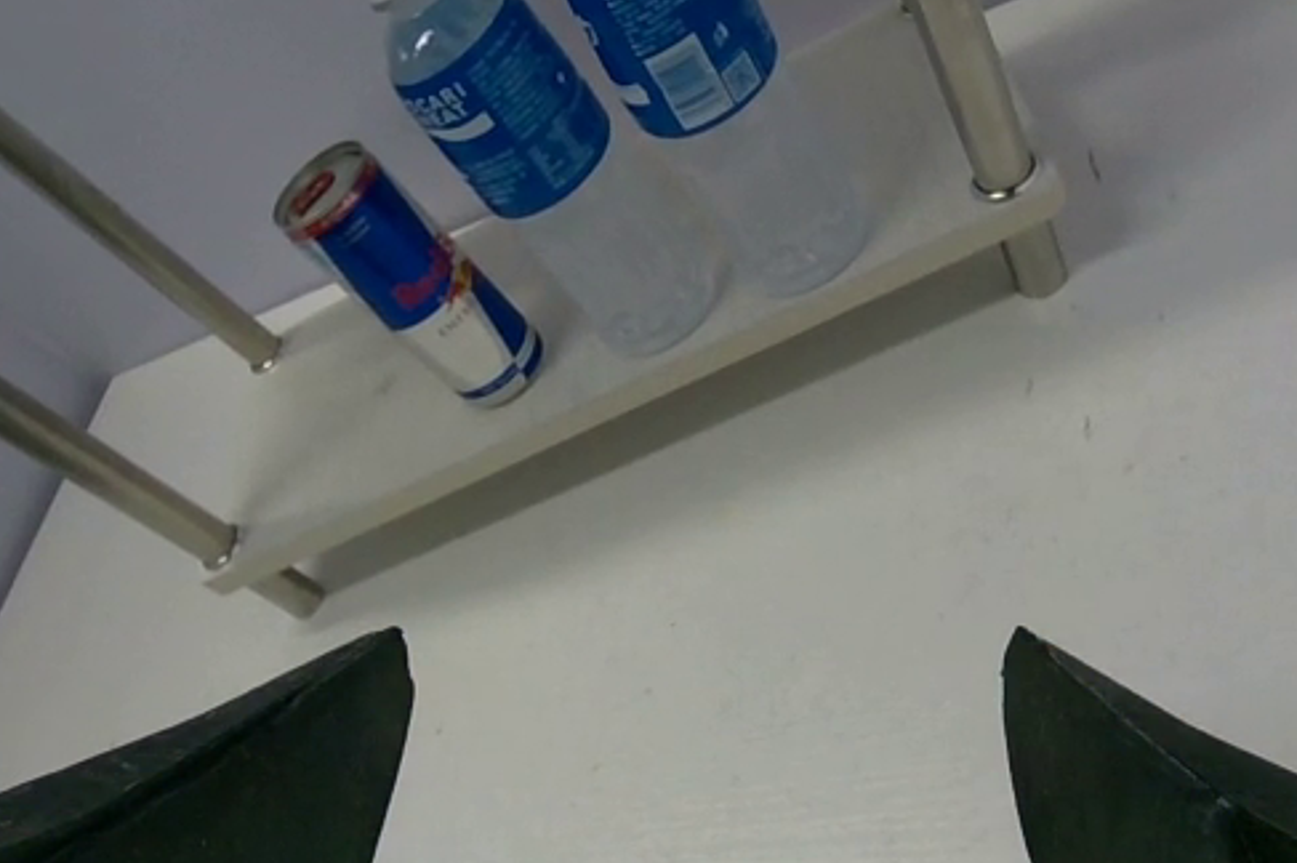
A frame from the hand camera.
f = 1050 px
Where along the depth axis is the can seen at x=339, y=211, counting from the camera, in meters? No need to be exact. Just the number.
0.44
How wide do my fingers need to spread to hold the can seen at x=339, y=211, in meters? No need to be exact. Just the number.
0.05
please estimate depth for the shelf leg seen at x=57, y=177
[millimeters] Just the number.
558
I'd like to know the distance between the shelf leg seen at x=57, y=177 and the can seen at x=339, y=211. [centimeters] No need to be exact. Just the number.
24
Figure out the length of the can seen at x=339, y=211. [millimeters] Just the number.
142
